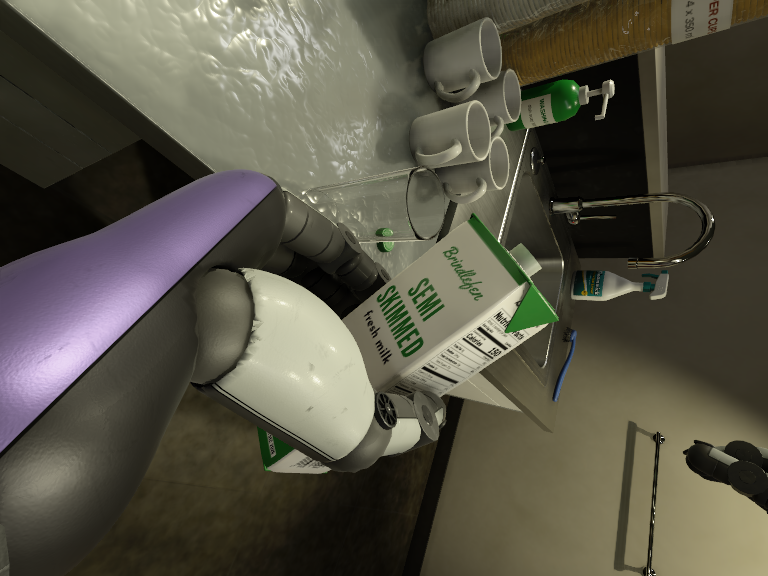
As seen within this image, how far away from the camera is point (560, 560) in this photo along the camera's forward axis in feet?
6.076

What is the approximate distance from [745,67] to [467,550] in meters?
2.810

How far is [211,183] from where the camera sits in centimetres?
16.1

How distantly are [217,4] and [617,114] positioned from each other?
3.021ft

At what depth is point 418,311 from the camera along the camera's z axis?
246mm

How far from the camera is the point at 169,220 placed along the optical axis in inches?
4.94

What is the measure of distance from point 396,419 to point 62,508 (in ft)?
0.400

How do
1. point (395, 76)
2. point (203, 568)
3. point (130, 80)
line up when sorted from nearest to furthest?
point (130, 80) → point (395, 76) → point (203, 568)

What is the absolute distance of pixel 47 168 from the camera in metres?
0.688

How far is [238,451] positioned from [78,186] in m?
0.945

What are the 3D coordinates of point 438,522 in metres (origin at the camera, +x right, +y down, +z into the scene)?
(0.314, 1.352, 2.225)

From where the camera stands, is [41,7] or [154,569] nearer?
[41,7]

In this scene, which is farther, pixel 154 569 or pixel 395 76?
pixel 154 569

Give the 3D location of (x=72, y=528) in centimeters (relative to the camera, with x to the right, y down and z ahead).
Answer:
(-6.4, 4.9, 7.9)

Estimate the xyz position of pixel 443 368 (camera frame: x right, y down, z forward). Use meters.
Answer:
(0.039, 0.052, 0.250)

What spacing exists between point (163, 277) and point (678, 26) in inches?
26.98

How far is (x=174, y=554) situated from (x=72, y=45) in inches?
56.05

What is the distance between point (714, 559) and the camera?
1590 millimetres

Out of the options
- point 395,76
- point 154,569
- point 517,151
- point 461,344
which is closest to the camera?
point 461,344

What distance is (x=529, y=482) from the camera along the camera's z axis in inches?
81.79

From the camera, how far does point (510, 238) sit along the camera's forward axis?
1212 mm

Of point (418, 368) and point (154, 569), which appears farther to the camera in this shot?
point (154, 569)

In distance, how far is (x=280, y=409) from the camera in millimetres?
134
